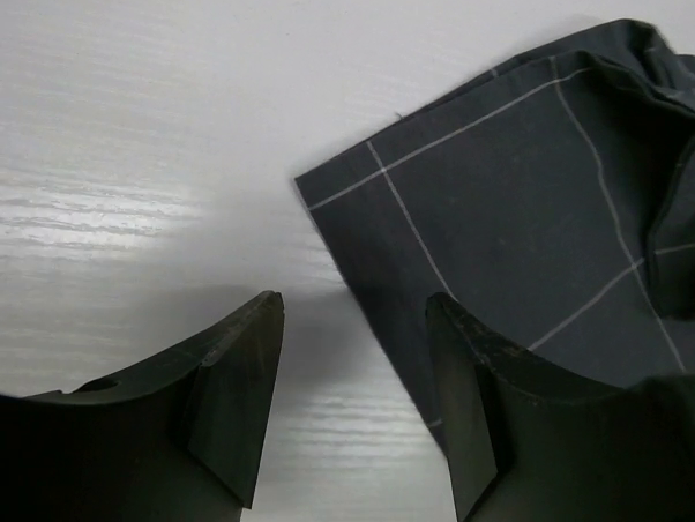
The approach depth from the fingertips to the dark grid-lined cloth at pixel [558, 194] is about 49 millimeters.
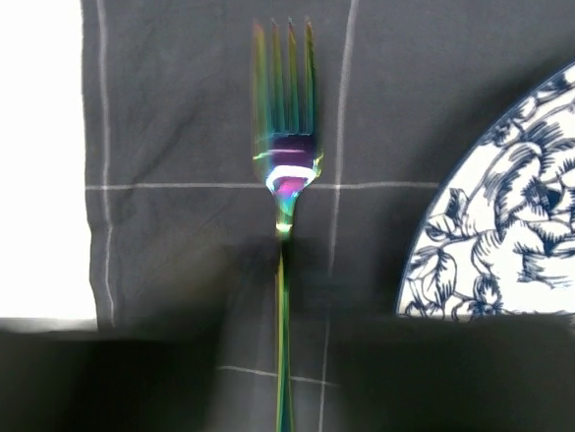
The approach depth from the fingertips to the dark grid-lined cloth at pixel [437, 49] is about 42 millimeters.
